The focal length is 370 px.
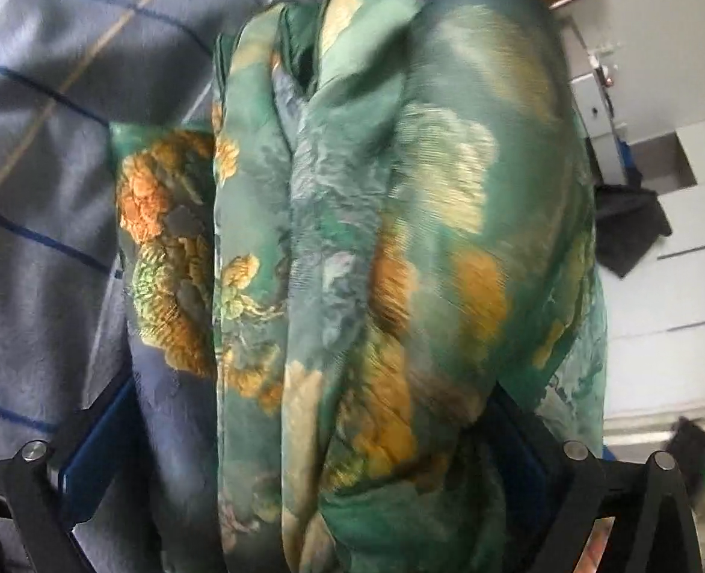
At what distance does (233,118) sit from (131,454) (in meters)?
0.10

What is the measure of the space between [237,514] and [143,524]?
0.04 metres

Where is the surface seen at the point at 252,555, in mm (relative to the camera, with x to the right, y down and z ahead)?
(-22, 68, 74)

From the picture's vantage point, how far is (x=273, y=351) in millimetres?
79

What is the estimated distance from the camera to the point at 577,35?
1386mm

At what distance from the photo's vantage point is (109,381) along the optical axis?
0.09 meters

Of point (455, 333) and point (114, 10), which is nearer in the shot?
point (455, 333)

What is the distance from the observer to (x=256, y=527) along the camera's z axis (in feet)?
0.25

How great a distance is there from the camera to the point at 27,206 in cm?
7.5

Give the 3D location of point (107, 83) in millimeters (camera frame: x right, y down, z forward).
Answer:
(-80, -68, 93)

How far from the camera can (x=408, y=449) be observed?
2.77 inches

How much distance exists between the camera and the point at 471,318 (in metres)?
0.07

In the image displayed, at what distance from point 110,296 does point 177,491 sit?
2.31 inches

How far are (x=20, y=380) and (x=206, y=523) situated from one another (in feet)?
0.21

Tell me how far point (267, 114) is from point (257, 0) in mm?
115

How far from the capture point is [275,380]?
3.09 inches

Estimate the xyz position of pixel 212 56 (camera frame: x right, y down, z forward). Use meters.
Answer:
(-0.053, -0.092, 0.122)

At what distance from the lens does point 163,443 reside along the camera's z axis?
81mm

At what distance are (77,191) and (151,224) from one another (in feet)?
0.10

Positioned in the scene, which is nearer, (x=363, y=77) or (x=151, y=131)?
(x=363, y=77)

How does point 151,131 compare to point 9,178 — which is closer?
point 9,178
